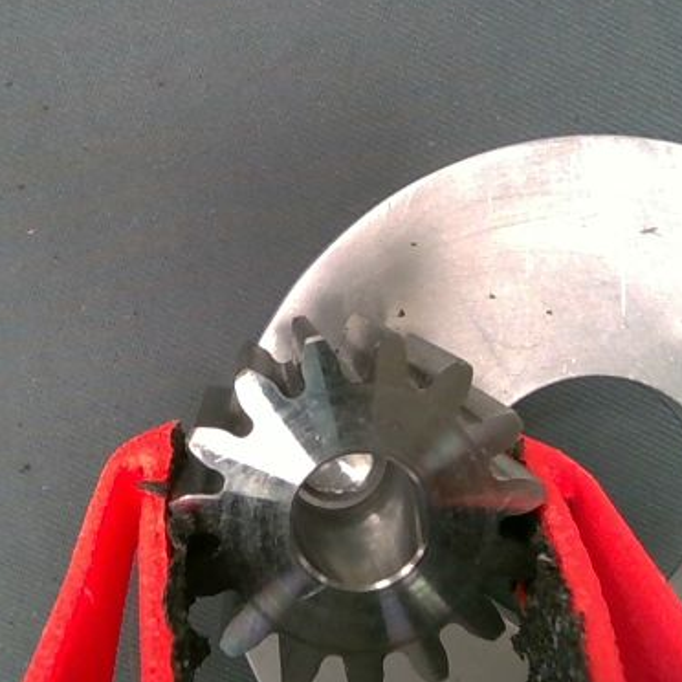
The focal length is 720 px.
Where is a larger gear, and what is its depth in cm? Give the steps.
Pixel: (345, 532)
Endpoints: (282, 675), (431, 346)
Apparent size = √((431 − 282)² + (675 − 346)²) = 361 px
Actual size ≈ 4.2 cm
Distance = focal length × actual size / apparent size = 720 × 4.2 / 361 = 8.4 cm
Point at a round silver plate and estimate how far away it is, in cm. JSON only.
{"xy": [552, 261], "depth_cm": 13.0}
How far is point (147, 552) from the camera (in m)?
0.07
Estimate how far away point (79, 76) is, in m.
0.13
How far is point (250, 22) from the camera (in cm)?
13.4
